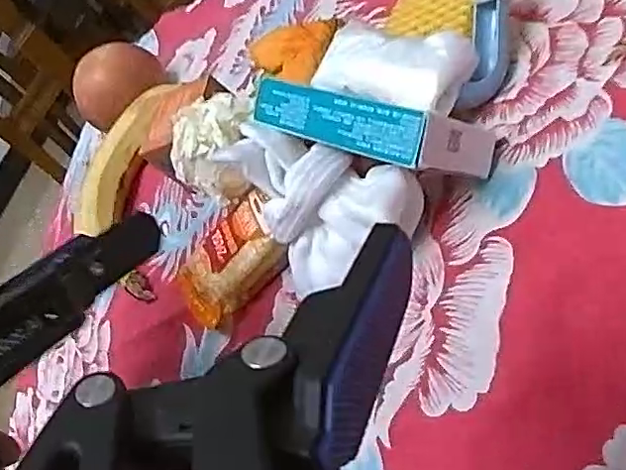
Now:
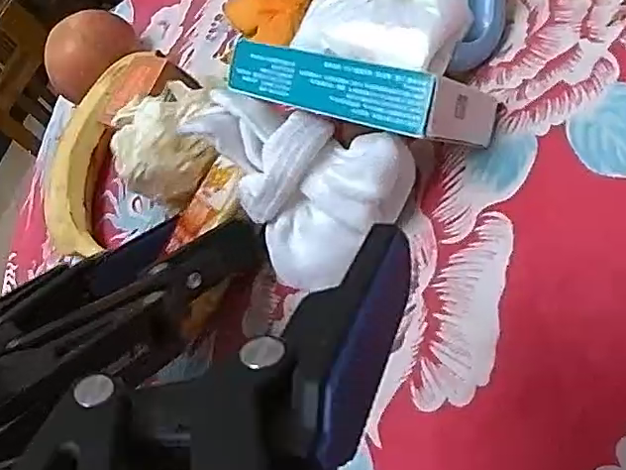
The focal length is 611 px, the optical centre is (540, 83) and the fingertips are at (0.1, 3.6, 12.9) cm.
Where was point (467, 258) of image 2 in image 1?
[471, 278]
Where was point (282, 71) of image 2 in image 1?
[299, 106]
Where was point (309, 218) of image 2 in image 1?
[326, 240]
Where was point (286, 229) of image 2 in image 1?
[306, 249]
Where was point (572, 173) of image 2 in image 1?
[566, 201]
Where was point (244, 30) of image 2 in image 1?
[268, 67]
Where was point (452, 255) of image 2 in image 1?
[458, 275]
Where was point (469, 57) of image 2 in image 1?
[476, 95]
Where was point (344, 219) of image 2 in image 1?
[357, 241]
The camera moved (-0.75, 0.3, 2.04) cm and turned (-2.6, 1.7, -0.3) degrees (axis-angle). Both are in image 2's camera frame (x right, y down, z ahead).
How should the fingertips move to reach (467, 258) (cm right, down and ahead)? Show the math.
Match in image 1: (471, 278)
Lens distortion: small
Without the rotation = (471, 278) rotated by (2.6, -1.7, 0.3) degrees = (453, 248)
Shift in x = 453 − 467 = -14 px
Pixels from centre = 453 − 540 = -87 px
Depth = (focal length × move right − pixels from centre × move ahead) ÷ shift = (611 × (-0.75) − (-87) × 2.04) ÷ (-14) = (-458.25 − (-177.48)) ÷ (-14) = -280.77 ÷ (-14) = 20.1 cm
Right of the camera ≈ -2.5 cm
Down from the camera ≈ 6.0 cm
Offset = (right, down, depth) − fingertips = (-2.5, 6.0, 20.1) − (0.1, 3.6, 12.9) = (-2.6, 2.4, 7.2) cm
If I closed now, would that point be between the fingertips? no
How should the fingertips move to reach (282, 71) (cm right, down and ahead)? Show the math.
Match in image 1: (299, 106)
Lens distortion: too large to triangulate
Depth by eye ≈ 19.8 cm
Right of the camera ≈ -8.9 cm
Down from the camera ≈ -0.4 cm
Offset = (right, down, depth) − fingertips = (-8.9, -0.4, 19.8) − (0.1, 3.6, 12.9) = (-9.0, -4.0, 6.9) cm
If I closed now, would that point be between the fingertips? no
